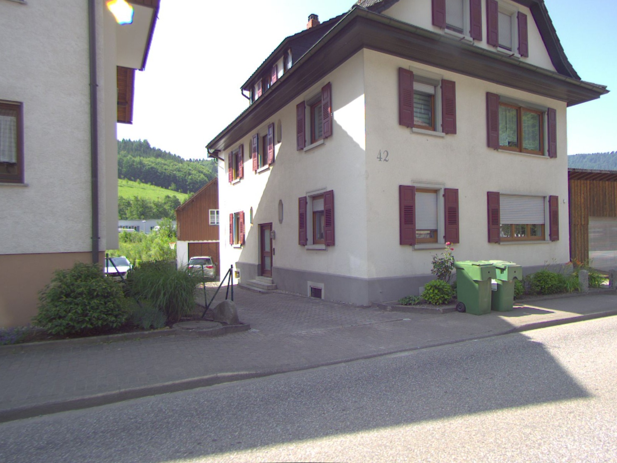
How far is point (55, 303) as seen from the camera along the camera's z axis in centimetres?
529

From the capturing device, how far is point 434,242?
10494 millimetres

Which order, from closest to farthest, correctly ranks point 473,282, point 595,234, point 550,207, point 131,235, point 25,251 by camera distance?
point 25,251, point 473,282, point 550,207, point 595,234, point 131,235

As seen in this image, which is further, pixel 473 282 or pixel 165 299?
pixel 473 282

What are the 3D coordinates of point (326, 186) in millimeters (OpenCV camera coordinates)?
(496, -1223, 10892)

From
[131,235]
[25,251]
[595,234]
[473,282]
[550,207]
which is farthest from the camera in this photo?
[131,235]

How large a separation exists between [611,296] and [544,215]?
3.61m

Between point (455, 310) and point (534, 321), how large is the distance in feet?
4.79

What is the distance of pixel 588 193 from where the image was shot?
27086mm

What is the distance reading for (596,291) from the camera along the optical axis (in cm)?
1138

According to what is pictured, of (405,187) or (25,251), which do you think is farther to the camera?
(405,187)

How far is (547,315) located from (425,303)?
7.83 ft

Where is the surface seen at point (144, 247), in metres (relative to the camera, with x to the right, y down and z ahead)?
(-23.91, 2.20, 55.01)

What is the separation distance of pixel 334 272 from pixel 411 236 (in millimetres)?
2252

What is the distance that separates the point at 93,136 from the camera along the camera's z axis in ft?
21.3

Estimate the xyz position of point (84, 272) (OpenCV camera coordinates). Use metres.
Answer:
(-3.39, 0.60, 5.70)

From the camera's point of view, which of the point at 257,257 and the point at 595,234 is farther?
the point at 595,234

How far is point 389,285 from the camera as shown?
31.6 feet

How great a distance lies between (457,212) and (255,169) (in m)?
8.08

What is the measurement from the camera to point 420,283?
33.4ft

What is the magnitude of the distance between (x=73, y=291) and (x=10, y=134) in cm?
280

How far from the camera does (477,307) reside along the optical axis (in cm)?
803

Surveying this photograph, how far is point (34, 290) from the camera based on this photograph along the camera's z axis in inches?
240
